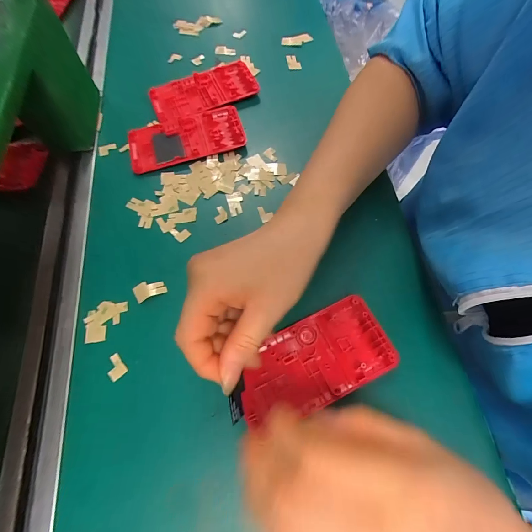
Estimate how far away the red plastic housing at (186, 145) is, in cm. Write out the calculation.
Endpoints: (129, 154), (243, 126)
Real size ≈ 12.7 cm
Size in the image = sqrt((243 - 129)^2 + (154 - 126)^2) = 117 px
Focal length ≈ 310 px
Depth = focal length * real size / size in the image = 310 * 12.7 / 117 = 33.6 cm
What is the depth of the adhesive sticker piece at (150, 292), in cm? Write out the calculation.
Endpoints: (134, 296), (164, 283)
Real size ≈ 2.8 cm
Size in the image = sqrt((164 - 134)^2 + (296 - 283)^2) = 33 px
Depth = focal length * real size / size in the image = 310 * 2.8 / 33 = 26.3 cm
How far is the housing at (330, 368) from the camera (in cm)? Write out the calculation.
Endpoints: (242, 409), (386, 333)
Real size ≈ 12.4 cm
Size in the image = sqrt((386 - 242)^2 + (409 - 333)^2) = 163 px
Depth = focal length * real size / size in the image = 310 * 12.4 / 163 = 23.6 cm
